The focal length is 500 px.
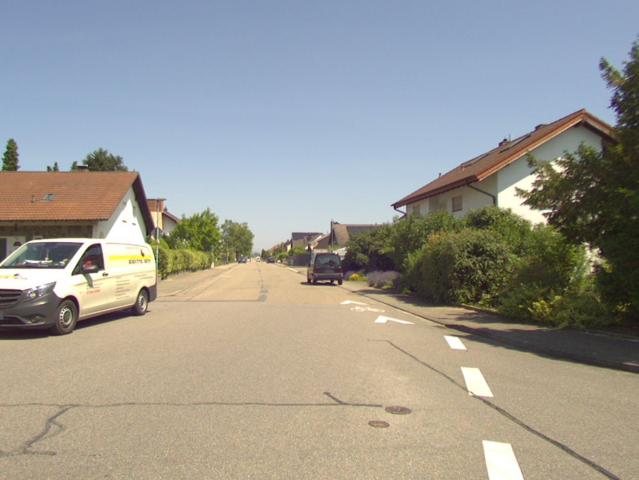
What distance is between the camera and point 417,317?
46.2 ft

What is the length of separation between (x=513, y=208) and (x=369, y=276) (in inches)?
477

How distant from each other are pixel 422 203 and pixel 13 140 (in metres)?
47.0

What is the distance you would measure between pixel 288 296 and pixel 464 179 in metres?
11.3

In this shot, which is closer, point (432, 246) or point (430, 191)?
point (432, 246)

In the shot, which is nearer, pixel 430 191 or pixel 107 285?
pixel 107 285

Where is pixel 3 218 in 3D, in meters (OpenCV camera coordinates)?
(-18.98, -1.21, 28.04)

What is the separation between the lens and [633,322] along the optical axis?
442 inches

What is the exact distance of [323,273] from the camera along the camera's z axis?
28027 mm

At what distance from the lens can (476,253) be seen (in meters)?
16.6

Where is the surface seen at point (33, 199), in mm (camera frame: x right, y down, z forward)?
(-18487, -2543, 30317)

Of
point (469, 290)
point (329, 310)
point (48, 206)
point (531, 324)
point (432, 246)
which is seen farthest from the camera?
point (48, 206)

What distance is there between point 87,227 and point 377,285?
18428 mm

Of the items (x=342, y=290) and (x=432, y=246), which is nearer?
(x=432, y=246)

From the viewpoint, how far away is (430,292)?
60.4 feet

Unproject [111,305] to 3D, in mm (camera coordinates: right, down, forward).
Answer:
(-4520, 1394, 10454)

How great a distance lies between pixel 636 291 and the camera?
1027 cm

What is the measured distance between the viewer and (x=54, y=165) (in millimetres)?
63104

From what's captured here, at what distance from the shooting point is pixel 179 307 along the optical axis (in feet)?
48.5

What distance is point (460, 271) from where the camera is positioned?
1609cm

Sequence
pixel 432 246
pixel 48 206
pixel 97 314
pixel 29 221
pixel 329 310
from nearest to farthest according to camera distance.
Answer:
pixel 97 314, pixel 329 310, pixel 432 246, pixel 29 221, pixel 48 206

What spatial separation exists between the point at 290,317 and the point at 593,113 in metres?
20.8

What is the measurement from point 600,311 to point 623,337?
1858 mm
